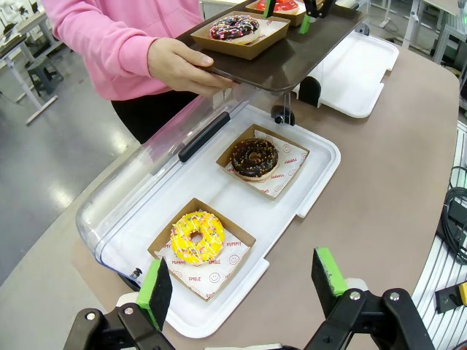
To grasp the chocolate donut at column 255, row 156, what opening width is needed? About 9.2 centimeters
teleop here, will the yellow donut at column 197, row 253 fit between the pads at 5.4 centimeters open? No
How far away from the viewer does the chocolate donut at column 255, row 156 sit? About 52.3 centimeters
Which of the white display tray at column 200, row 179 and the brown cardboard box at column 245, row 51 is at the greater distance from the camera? The white display tray
